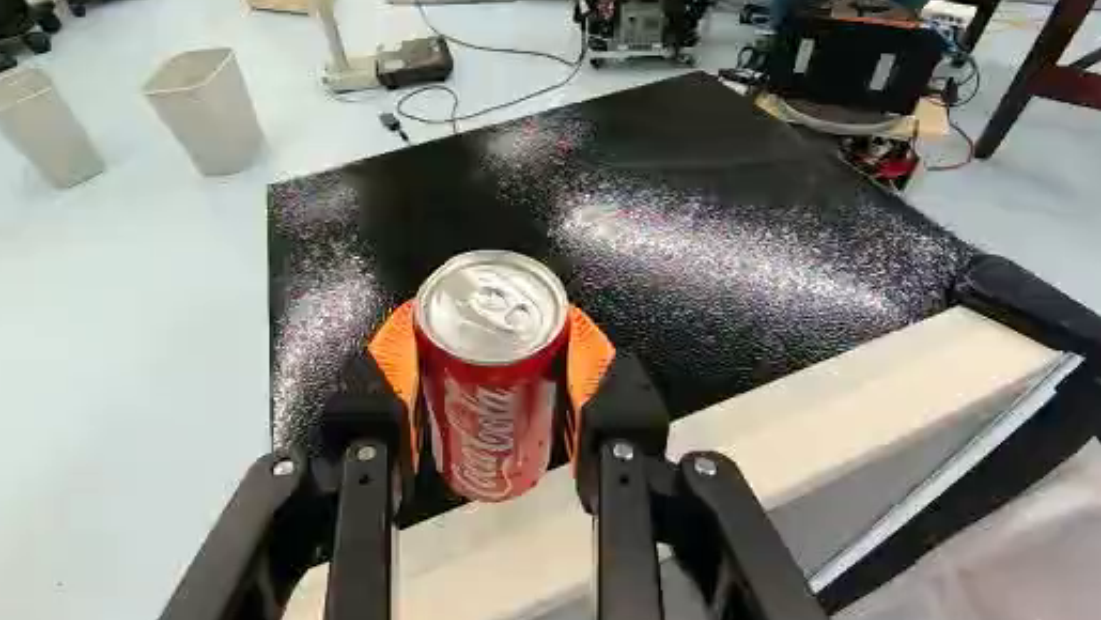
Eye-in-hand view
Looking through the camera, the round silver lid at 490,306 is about 19.3 centimeters away.
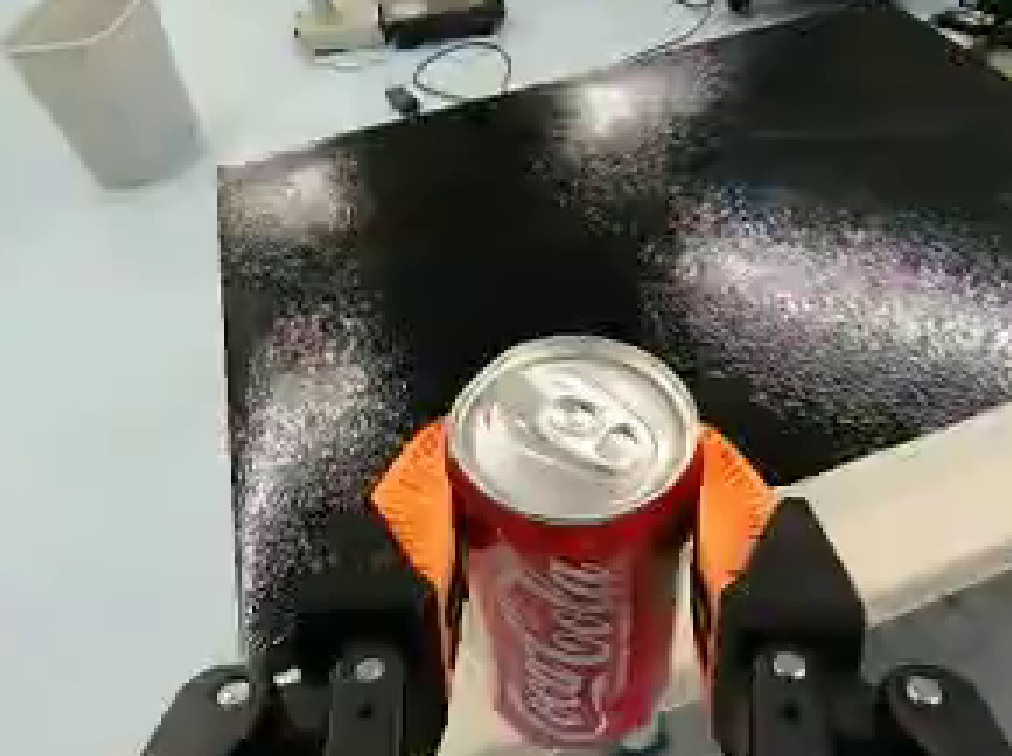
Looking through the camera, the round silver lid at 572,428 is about 19.0 centimeters away.
